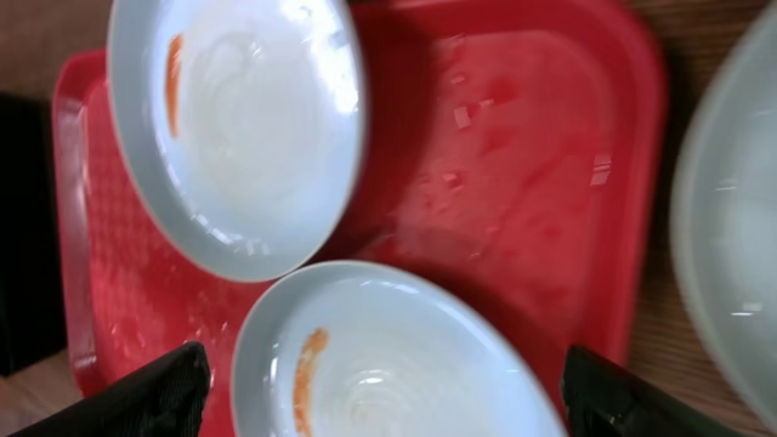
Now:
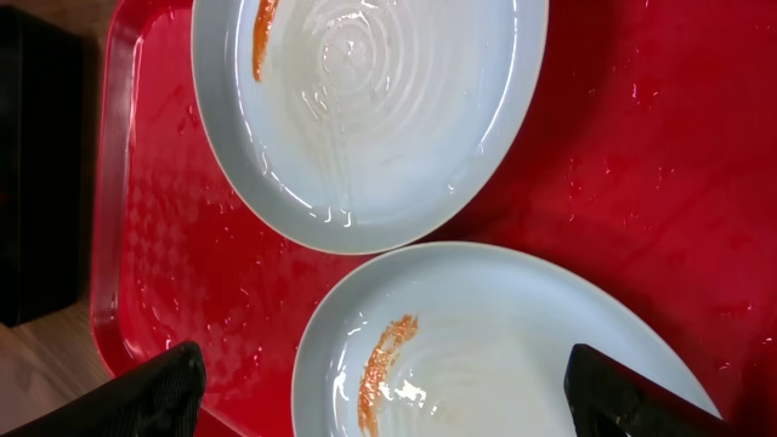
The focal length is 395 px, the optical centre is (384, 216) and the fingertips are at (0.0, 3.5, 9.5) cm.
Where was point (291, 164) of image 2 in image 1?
[213, 206]
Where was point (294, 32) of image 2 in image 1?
[194, 91]
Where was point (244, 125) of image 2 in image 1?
[170, 177]
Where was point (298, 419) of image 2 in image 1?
[241, 428]
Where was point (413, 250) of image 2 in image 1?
[309, 271]
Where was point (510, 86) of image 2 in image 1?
[352, 123]
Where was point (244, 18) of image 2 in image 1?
[156, 86]
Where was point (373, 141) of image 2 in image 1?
[270, 180]
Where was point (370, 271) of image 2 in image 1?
[278, 293]
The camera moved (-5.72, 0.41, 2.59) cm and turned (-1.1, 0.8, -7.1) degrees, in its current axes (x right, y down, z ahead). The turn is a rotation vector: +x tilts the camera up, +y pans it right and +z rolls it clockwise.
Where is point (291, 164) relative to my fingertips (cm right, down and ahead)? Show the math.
Match in image 1: (213, 206)
Lens distortion: small
Without the rotation = (213, 206) rotated by (1.1, -0.8, 7.1) degrees = (209, 177)
Disparity in x = 209 - 291 = -82 px
Pixels from centre = 209 - 384 = -175 px
Depth = (focal length · move right - pixels from centre · move ahead) / disparity = (395 · (-5.72) - (-175) · 2.59) / (-82) = (-2259.4 - (-453.25)) / (-82) = -1806.15 / (-82) = 22.0 cm
Right of the camera = (x - centre x) · depth / focal length = (291 - 384) · 22.0 / 395 = -5.2 cm
Down from the camera = (y - centre y) · depth / focal length = (164 - 216) · 22.0 / 395 = -2.9 cm
Offset = (right, down, depth) - fingertips = (-5.2, -2.9, 22.0) - (0.0, 3.5, 9.5) = (-5.2, -6.4, 12.5) cm
Is that point where the fingertips would close? no
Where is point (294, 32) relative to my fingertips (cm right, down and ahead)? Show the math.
Match in image 1: (194, 91)
Lens distortion: small
Without the rotation = (194, 91) rotated by (1.1, -0.8, 7.1) degrees = (204, 59)
Disparity in x = 204 - 294 = -90 px
Pixels from centre = 204 - 384 = -180 px
Depth = (focal length · move right - pixels from centre · move ahead) / disparity = (395 · (-5.72) - (-180) · 2.59) / (-90) = (-2259.4 - (-466.2)) / (-90) = -1793.2 / (-90) = 19.9 cm
Right of the camera = (x - centre x) · depth / focal length = (294 - 384) · 19.9 / 395 = -4.5 cm
Down from the camera = (y - centre y) · depth / focal length = (32 - 216) · 19.9 / 395 = -9.3 cm
Offset = (right, down, depth) - fingertips = (-4.5, -9.3, 19.9) - (0.0, 3.5, 9.5) = (-4.5, -12.8, 10.4) cm
Is that point where the fingertips would close? no
